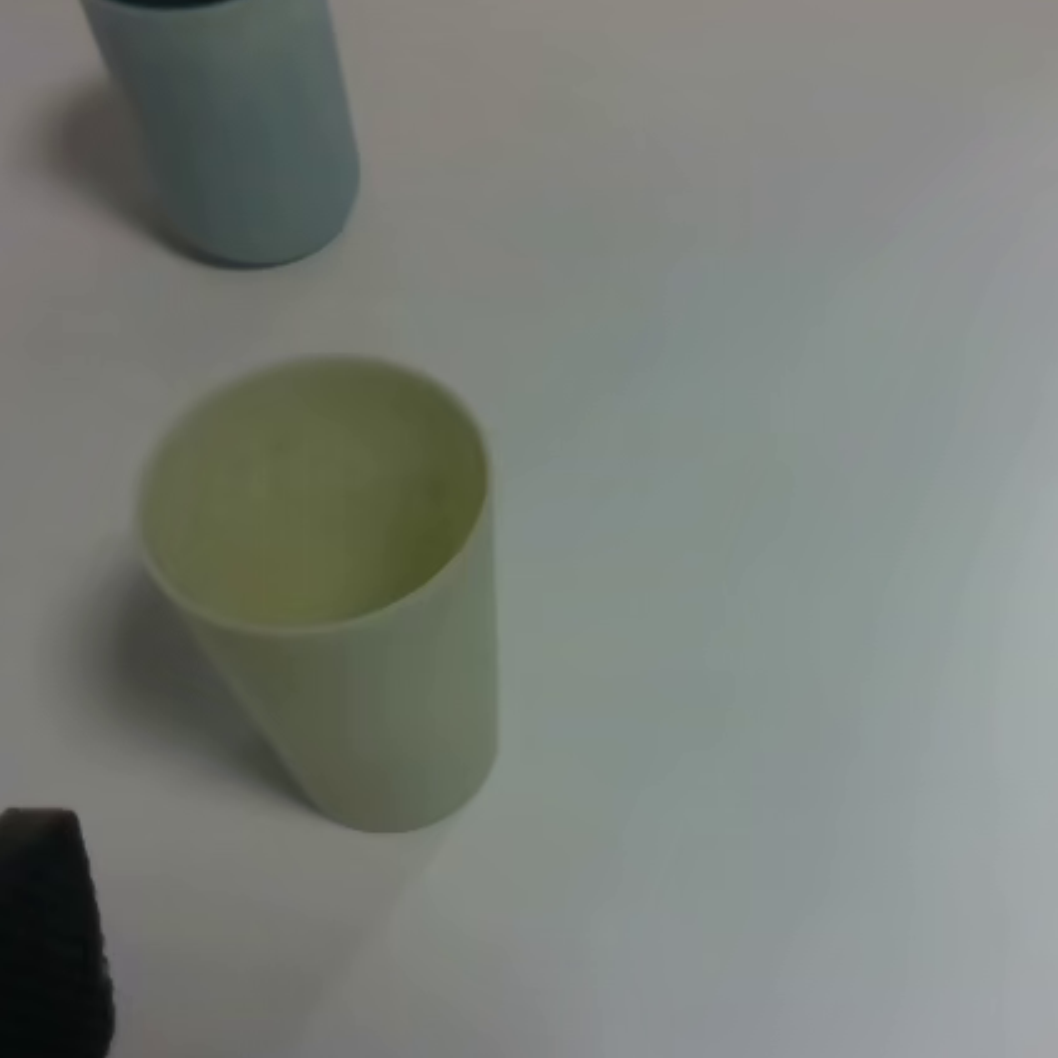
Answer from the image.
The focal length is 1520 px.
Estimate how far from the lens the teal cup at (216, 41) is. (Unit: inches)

It's roughly 16.9 in from the lens.

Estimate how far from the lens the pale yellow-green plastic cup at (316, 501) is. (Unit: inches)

It's roughly 14.4 in from the lens.

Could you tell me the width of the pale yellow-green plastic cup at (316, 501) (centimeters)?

It measures about 6.7 cm.

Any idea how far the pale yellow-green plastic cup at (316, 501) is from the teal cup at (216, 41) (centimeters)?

~15.1 cm

